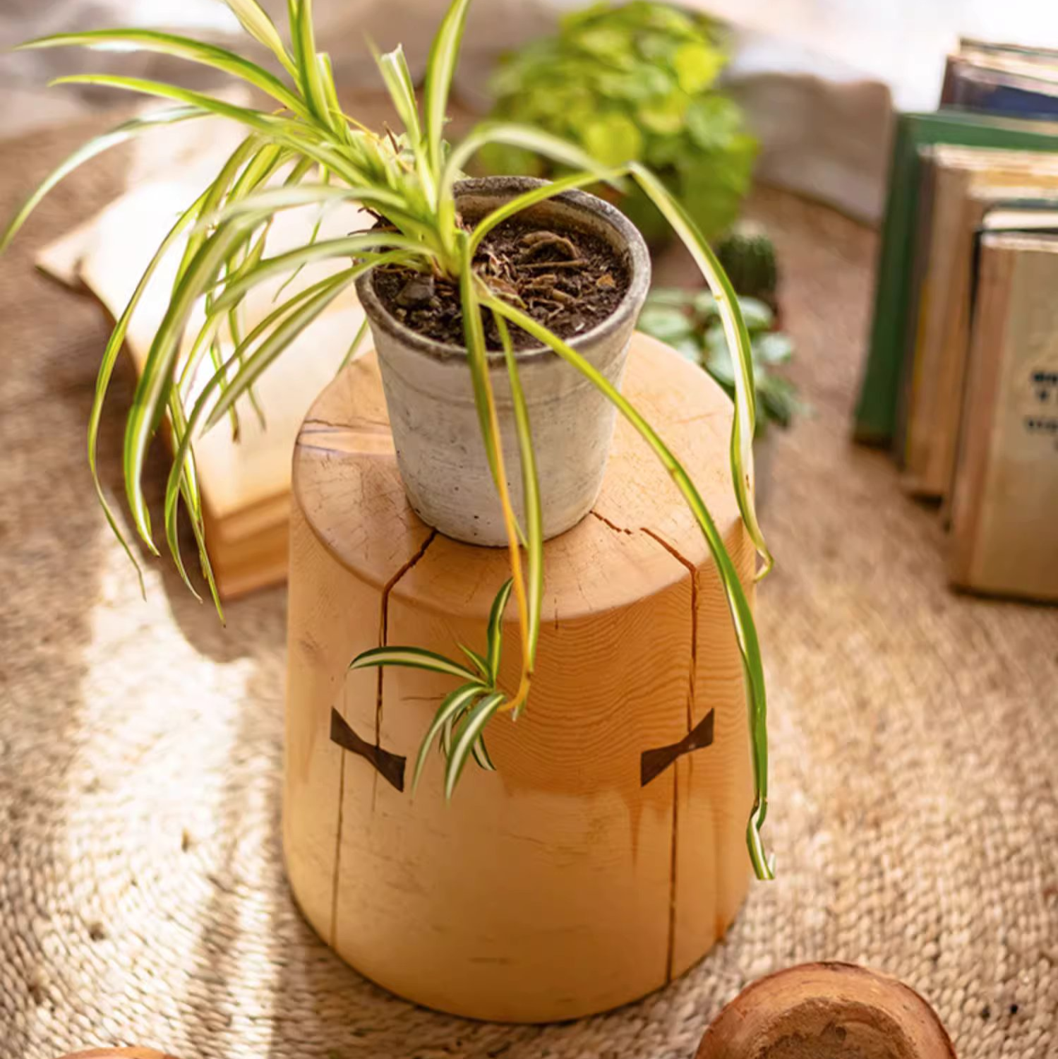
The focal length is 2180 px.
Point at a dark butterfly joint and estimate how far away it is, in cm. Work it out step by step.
Position in the image: (368, 751)
Edge pixels: (330, 721), (404, 779)
Apparent span = √((404 - 330)² + (779 - 721)²) = 94 px
True span ≈ 5.5 cm
Distance from the camera = focal length · true span / apparent span = 2180 · 5.5 / 94 = 127.6 cm
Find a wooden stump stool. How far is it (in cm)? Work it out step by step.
Position in the image: (581, 749)
Edge pixels: (512, 457), (522, 1019)
Apparent span = √((522 - 512)² + (1019 - 457)²) = 562 px
True span ≈ 33.2 cm
Distance from the camera = focal length · true span / apparent span = 2180 · 33.2 / 562 = 128.8 cm
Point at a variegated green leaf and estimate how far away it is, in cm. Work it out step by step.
Position in the image: (719, 560)
Edge pixels: (503, 302), (770, 874)
Apparent span = √((770 - 503)² + (874 - 302)²) = 631 px
True span ≈ 31.5 cm
Distance from the camera = focal length · true span / apparent span = 2180 · 31.5 / 631 = 108.8 cm
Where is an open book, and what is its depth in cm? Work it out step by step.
Position in the image: (279, 390)
Edge pixels: (152, 183), (283, 577)
Apparent span = √((283 - 152)² + (577 - 183)²) = 415 px
True span ≈ 31.6 cm
Distance from the camera = focal length · true span / apparent span = 2180 · 31.6 / 415 = 166.0 cm
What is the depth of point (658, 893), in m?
1.350
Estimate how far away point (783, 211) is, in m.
2.058
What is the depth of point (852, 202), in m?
2.046
